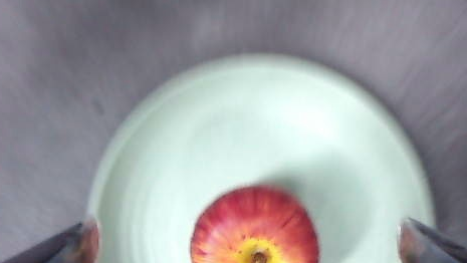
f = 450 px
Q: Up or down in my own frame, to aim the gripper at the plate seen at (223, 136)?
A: down
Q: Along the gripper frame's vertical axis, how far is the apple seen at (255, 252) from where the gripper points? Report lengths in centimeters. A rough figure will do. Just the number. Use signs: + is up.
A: -6
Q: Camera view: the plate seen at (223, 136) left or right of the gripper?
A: left
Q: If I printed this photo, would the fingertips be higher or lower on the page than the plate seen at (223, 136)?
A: lower
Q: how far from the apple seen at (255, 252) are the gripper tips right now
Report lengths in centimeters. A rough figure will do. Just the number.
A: 9
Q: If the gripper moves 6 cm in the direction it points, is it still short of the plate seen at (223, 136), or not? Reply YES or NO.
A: YES
